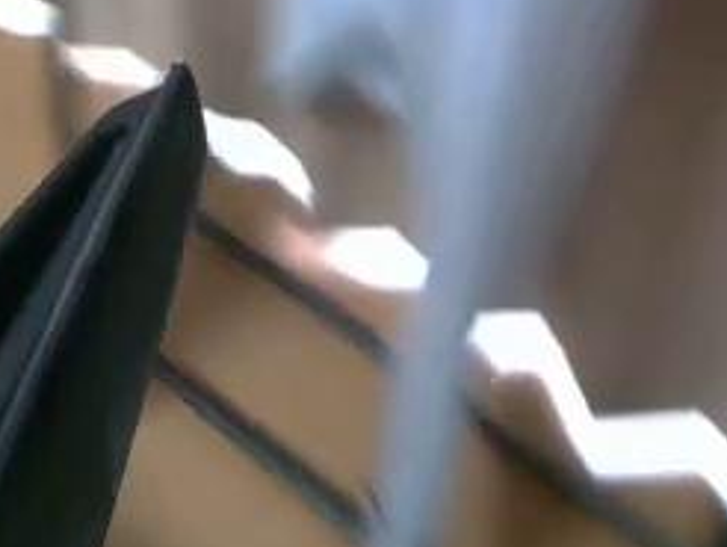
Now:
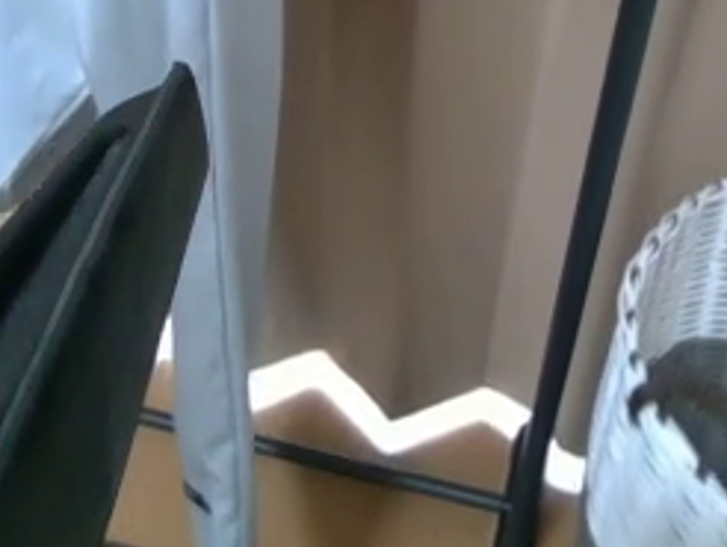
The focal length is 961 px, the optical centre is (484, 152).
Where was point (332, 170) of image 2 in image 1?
[611, 148]
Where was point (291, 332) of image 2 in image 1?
[522, 290]
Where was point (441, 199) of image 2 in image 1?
[722, 217]
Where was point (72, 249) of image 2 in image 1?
on the gripper
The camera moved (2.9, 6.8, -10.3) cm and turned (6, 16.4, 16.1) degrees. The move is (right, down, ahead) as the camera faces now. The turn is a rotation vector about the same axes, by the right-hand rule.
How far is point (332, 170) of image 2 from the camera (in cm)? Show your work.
In image 1: (611, 148)
Lens distortion: small
Without the rotation = (611, 148) rotated by (-6, -16.4, -16.1) degrees = (346, 252)
Disparity in y = 252 - 170 = 82 px
Pixels from centre = 252 - 152 = 100 px
Depth = (focal length * move down - pixels from centre * move ahead) / disparity = (961 * 6.8 - 100 * (-10.3)) / 82 = (6534.8 - (-1030)) / 82 = 7564.8 / 82 = 92.3 cm
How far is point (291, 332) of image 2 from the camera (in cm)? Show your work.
In image 1: (522, 290)
Lens distortion: small
Without the rotation = (522, 290) rotated by (-6, -16.4, -16.1) degrees = (297, 422)
Disparity in y = 422 - 332 = 90 px
Pixels from centre = 422 - 152 = 270 px
Depth = (focal length * move down - pixels from centre * move ahead) / disparity = (961 * 6.8 - 270 * (-10.3)) / 90 = (6534.8 - (-2781)) / 90 = 9315.8 / 90 = 103.5 cm
